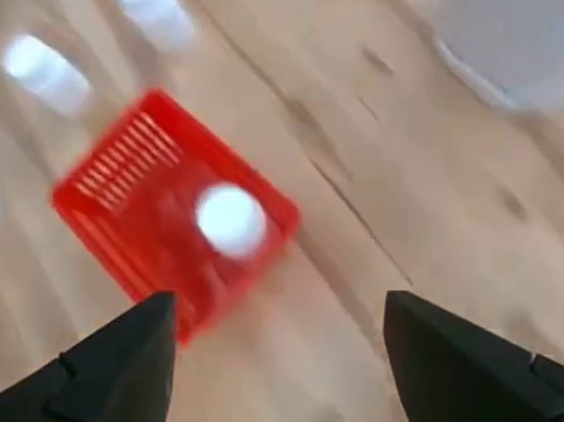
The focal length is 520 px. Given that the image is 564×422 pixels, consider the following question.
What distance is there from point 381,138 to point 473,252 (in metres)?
0.101

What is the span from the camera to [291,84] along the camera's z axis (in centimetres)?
41.0

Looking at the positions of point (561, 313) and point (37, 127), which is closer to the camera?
point (561, 313)

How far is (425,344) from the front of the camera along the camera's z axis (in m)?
0.089

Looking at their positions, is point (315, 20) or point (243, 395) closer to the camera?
point (243, 395)

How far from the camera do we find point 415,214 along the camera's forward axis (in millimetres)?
361

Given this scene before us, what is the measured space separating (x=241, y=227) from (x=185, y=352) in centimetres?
12.0

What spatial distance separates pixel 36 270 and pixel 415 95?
326 mm

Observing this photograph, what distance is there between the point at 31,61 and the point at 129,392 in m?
0.385

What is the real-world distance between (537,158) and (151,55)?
31.1 cm

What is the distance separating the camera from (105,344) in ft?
0.248

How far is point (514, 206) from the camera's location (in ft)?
1.142

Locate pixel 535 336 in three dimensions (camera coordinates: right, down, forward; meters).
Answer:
(0.153, 0.076, 0.324)

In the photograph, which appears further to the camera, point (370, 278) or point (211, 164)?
point (211, 164)

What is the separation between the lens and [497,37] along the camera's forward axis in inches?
11.99

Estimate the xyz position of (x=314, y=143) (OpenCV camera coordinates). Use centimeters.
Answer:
(2.3, -5.0, 39.2)

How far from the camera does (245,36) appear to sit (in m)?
0.432

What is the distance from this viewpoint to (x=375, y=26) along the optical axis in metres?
0.407

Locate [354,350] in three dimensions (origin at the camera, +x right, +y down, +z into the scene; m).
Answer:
(0.047, 0.092, 0.344)

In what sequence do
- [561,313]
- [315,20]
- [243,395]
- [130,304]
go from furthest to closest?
[315,20]
[130,304]
[243,395]
[561,313]

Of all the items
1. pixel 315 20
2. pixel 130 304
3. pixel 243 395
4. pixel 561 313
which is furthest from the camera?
pixel 315 20

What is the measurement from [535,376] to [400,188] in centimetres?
30.3

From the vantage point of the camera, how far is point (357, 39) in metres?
0.408
